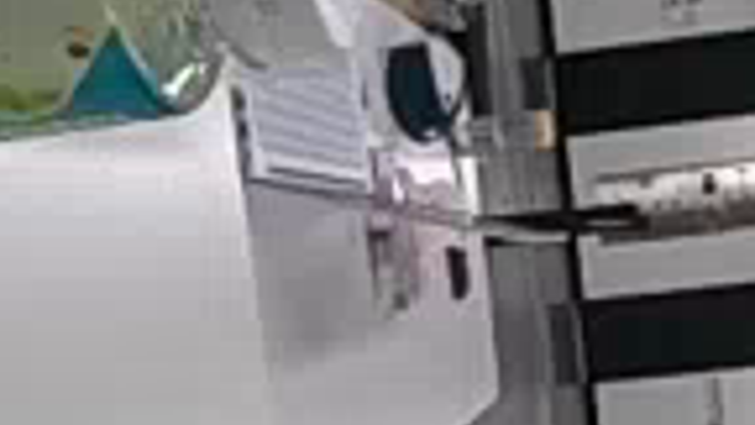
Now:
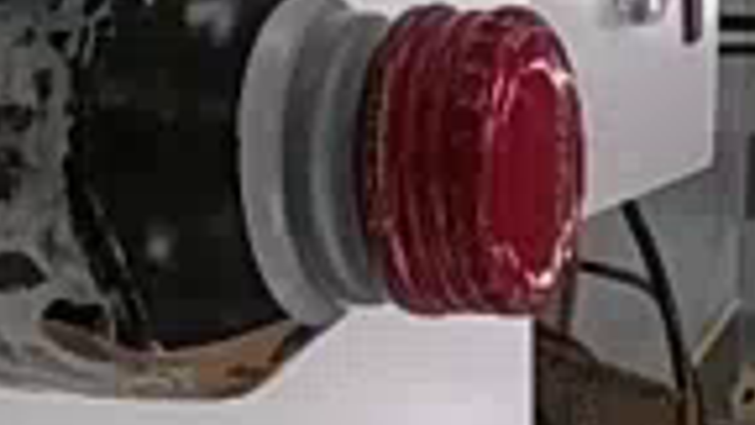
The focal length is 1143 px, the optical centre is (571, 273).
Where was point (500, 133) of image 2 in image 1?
out of view
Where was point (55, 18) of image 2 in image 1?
out of view
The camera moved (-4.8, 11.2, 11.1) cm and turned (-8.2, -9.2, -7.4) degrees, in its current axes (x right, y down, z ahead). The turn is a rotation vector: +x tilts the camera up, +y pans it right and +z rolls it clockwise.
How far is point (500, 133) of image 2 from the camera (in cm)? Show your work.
Same point in image 1: out of view, so can't triangulate
Depth by eye ≈ 13.1 cm
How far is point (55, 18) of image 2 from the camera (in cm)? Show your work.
Same point in image 1: out of view, so can't triangulate
Depth by eye ≈ 12.5 cm
